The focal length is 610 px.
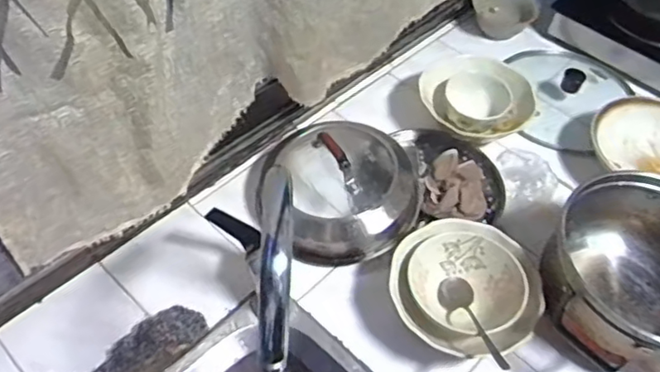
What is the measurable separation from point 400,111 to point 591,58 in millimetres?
400

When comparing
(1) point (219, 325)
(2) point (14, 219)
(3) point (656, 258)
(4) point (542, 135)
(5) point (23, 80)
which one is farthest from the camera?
(4) point (542, 135)

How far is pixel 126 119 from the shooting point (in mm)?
690

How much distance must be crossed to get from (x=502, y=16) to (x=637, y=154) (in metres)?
0.366

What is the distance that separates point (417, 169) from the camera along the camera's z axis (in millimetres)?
969

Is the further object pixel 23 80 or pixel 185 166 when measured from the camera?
pixel 185 166

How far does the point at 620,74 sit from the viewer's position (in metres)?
1.111

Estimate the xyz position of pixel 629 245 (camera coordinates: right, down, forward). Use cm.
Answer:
(43.5, 8.6, 87.3)

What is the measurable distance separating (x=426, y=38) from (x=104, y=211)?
0.684m

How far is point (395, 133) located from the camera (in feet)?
3.162

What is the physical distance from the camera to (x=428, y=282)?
2.611 ft

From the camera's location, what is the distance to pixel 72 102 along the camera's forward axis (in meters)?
0.631

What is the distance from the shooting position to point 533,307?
2.417 ft

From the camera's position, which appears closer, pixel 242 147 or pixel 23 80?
pixel 23 80

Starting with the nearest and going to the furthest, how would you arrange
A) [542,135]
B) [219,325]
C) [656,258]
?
[219,325], [656,258], [542,135]

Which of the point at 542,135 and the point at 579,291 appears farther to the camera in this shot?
the point at 542,135

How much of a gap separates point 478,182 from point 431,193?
9.2 cm

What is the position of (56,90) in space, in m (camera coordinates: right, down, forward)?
(-0.272, -0.095, 0.607)

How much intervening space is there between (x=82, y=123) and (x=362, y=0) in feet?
1.492

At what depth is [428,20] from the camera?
1.127 m

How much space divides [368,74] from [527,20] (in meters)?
0.350

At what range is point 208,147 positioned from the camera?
87.7cm

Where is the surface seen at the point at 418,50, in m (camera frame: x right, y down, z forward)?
(0.168, -0.258, 1.140)
